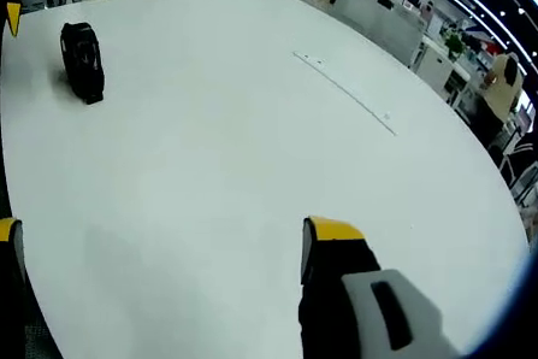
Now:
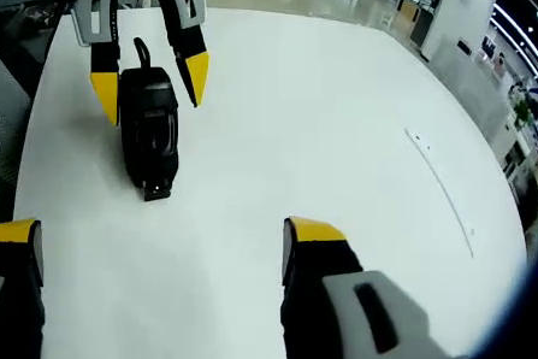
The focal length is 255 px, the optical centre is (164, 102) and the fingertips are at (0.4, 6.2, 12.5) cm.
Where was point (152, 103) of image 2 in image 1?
[81, 37]
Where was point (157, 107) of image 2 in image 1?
[85, 39]
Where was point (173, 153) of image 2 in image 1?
[101, 70]
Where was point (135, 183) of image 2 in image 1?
[79, 95]
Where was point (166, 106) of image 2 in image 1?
[90, 39]
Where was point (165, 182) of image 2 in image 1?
[98, 87]
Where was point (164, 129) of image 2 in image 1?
[91, 51]
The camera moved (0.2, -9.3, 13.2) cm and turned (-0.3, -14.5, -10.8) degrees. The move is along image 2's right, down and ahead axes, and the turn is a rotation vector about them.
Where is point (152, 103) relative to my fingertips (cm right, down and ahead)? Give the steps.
In image 1: (81, 37)
Lens distortion: too large to triangulate
Depth ≈ 19.2 cm
Right of the camera = (x - centre x) * depth / focal length = (152 - 164) * 19.2 / 255 = -0.9 cm
Down from the camera = (y - centre y) * depth / focal length = (103 - 102) * 19.2 / 255 = 0.1 cm
Offset = (right, down, depth) - fingertips = (-0.9, 0.1, 19.2) - (0.4, 6.2, 12.5) = (-1.3, -6.1, 6.7) cm
Between the fingers? no
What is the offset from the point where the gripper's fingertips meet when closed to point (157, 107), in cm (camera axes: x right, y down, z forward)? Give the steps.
In image 1: (85, 39)
Lens distortion: too large to triangulate
Depth ≈ 19.2 cm
Right of the camera = (x - centre x) * depth / focal length = (157 - 164) * 19.2 / 255 = -0.5 cm
Down from the camera = (y - centre y) * depth / focal length = (107 - 102) * 19.2 / 255 = 0.4 cm
Offset = (right, down, depth) - fingertips = (-0.5, 0.4, 19.2) - (0.4, 6.2, 12.5) = (-0.9, -5.8, 6.7) cm
Between the fingers? no
